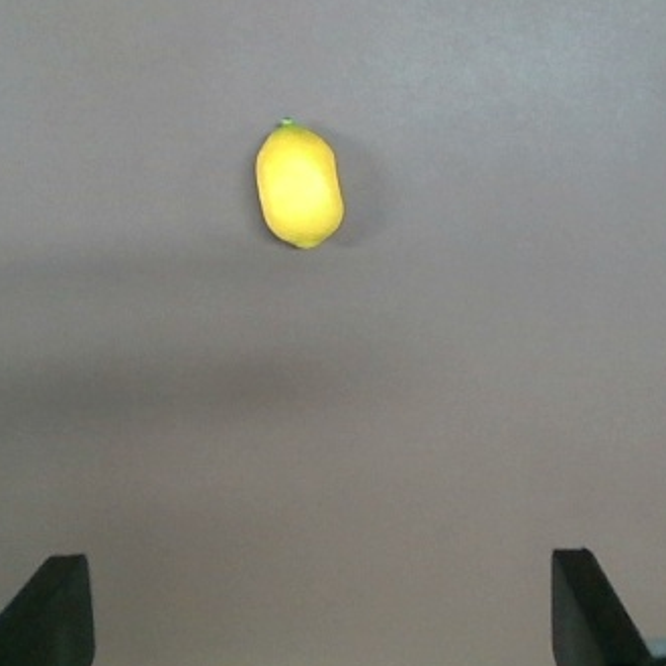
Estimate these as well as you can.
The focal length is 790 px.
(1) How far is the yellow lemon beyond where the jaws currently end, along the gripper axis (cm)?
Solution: 38.9
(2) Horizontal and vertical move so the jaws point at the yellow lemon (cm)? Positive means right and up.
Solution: [-3.7, +7.0]
